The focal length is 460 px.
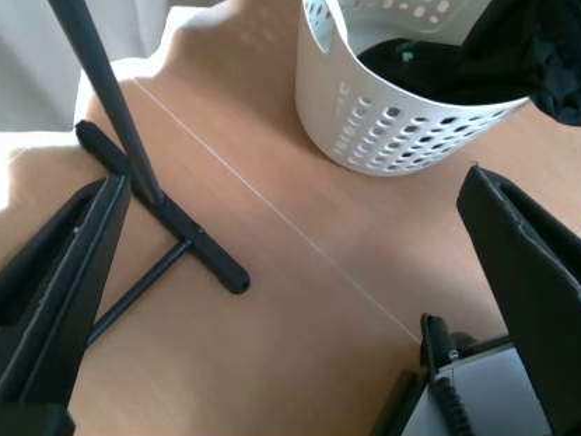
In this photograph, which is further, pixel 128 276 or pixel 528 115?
pixel 528 115

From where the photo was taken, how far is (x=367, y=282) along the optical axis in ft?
2.627

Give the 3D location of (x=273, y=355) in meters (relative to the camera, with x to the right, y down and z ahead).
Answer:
(-0.028, 0.221, 0.748)

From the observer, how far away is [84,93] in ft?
2.646

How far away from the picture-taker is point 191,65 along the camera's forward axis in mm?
874

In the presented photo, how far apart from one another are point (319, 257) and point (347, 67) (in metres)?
0.367

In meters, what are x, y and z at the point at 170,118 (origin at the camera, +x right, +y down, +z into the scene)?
(-0.224, -0.186, 0.836)

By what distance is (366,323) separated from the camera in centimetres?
78.2

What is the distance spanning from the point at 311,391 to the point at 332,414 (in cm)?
4.7

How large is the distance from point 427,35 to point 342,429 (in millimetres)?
724

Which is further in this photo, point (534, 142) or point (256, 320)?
point (534, 142)

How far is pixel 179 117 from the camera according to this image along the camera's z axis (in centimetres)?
83.9

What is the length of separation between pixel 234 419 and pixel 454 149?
54.0cm

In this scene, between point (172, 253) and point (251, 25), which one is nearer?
point (172, 253)

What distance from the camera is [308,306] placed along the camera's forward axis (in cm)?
77.7

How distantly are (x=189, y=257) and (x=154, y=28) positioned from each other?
409 mm

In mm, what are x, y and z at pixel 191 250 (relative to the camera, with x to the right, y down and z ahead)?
(-165, 52, 754)

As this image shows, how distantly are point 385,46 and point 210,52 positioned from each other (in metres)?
0.340

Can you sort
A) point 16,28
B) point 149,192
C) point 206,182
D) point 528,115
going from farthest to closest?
point 528,115 > point 206,182 > point 149,192 > point 16,28

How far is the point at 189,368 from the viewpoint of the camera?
0.725 m

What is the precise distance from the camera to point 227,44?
0.898 meters

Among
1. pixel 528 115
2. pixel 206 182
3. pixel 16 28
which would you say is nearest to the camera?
pixel 16 28

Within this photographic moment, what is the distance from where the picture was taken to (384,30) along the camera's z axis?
0.901 meters
